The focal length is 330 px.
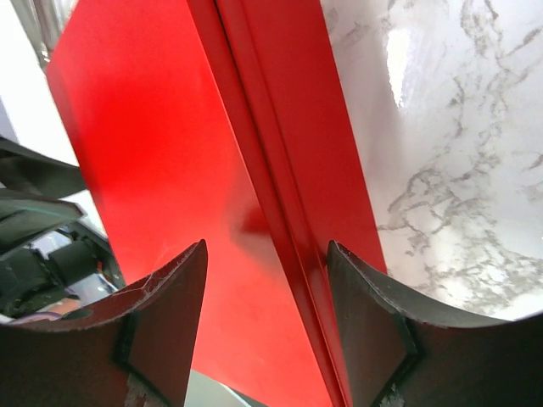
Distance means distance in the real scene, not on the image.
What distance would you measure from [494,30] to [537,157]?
5.1 centimetres

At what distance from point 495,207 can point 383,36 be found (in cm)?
9.0

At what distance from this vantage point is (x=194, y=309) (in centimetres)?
12.3

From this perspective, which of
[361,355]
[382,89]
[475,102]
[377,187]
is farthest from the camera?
[377,187]

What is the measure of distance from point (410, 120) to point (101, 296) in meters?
0.649

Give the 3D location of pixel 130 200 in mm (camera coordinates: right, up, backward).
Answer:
(-90, 3, -214)

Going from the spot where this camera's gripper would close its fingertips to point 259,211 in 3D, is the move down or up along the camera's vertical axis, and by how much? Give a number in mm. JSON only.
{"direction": "up", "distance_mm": 18}

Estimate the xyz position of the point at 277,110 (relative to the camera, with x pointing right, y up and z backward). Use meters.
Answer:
(0.003, 0.038, -0.134)

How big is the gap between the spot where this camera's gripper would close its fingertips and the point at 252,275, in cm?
1.4

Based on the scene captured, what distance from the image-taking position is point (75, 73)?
0.659 ft

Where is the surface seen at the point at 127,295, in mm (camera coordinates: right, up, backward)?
(-38, -24, -89)

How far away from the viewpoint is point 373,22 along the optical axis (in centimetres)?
14.7

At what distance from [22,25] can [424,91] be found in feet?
1.584

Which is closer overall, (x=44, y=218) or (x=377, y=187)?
(x=377, y=187)

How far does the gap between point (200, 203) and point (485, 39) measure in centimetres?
13.5

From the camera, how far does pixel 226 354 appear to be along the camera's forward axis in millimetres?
204

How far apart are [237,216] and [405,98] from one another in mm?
93

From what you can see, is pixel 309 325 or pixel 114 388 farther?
pixel 309 325

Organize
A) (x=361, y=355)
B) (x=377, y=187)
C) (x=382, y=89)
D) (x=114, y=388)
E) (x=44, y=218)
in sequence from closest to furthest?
(x=114, y=388) < (x=361, y=355) < (x=382, y=89) < (x=377, y=187) < (x=44, y=218)

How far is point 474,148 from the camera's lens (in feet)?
0.462

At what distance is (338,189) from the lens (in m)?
0.161

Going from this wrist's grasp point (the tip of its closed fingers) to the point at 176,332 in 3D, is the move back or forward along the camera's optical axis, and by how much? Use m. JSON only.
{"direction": "back", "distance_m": 0.048}

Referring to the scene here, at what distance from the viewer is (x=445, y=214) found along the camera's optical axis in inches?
6.29

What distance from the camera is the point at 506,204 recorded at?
5.55 inches

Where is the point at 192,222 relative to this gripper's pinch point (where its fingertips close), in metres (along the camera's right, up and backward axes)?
(-0.038, 0.011, -0.021)

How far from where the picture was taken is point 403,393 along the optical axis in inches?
2.72

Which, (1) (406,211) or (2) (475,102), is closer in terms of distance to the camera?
(2) (475,102)
